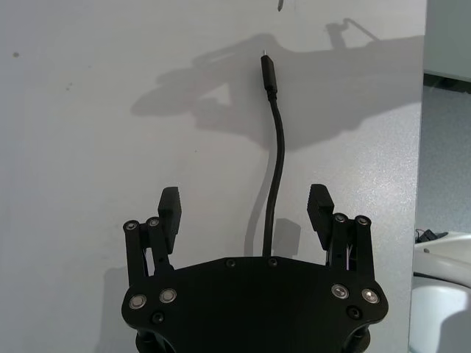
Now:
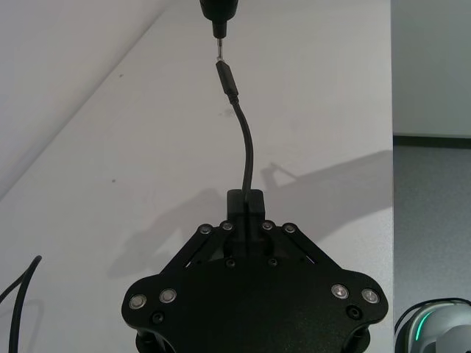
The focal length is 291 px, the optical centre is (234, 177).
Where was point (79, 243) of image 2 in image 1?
out of view
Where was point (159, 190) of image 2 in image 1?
[99, 69]
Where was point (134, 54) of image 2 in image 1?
out of view
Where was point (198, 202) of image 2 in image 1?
[158, 92]
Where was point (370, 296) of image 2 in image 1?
on the gripper
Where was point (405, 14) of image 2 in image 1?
out of view
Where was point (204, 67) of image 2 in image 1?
out of view
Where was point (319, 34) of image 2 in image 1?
out of view
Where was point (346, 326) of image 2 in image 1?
on the gripper
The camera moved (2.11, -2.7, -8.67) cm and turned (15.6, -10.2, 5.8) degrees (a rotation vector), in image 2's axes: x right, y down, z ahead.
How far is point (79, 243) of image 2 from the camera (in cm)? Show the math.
In image 1: out of view, so can't triangulate
Depth ≈ 33.6 cm
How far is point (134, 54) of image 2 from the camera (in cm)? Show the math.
In image 1: out of view, so can't triangulate
Depth ≈ 59.4 cm
